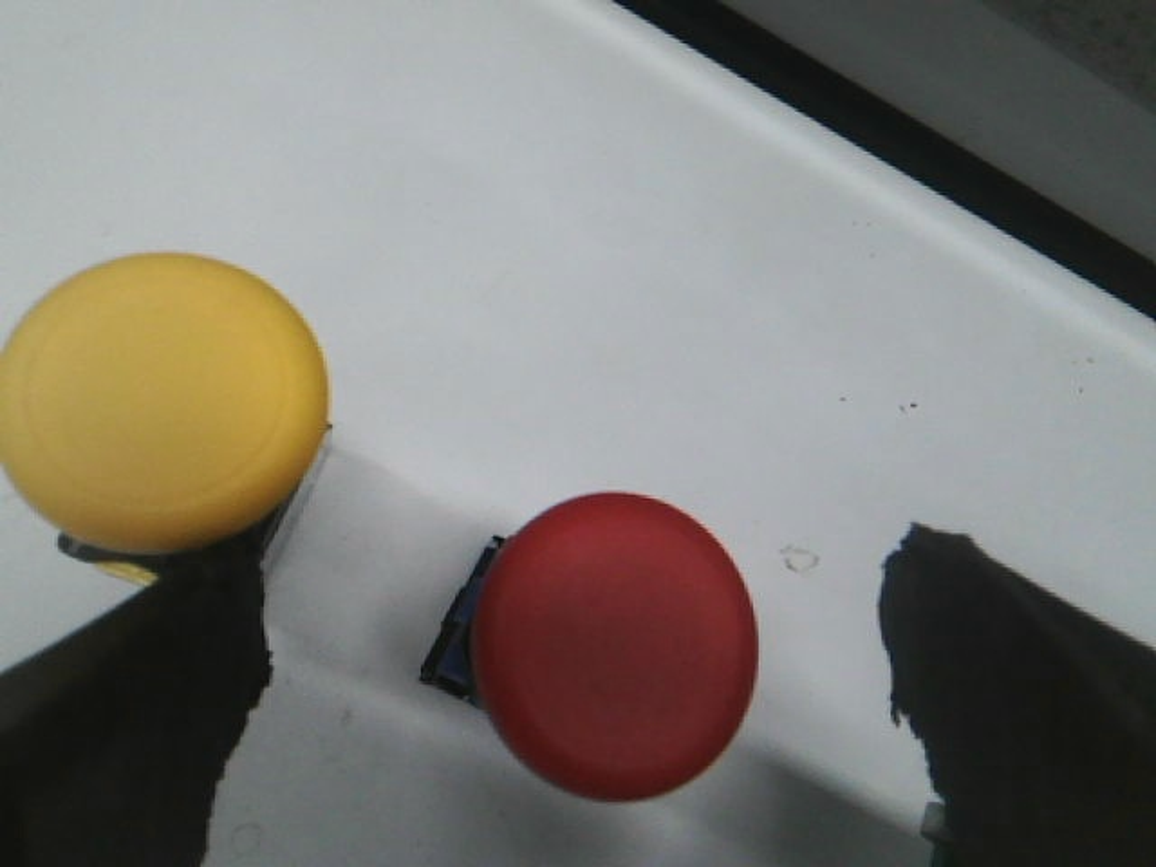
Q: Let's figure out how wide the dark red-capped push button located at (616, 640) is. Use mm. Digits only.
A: 38
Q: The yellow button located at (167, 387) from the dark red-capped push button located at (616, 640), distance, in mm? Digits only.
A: 65
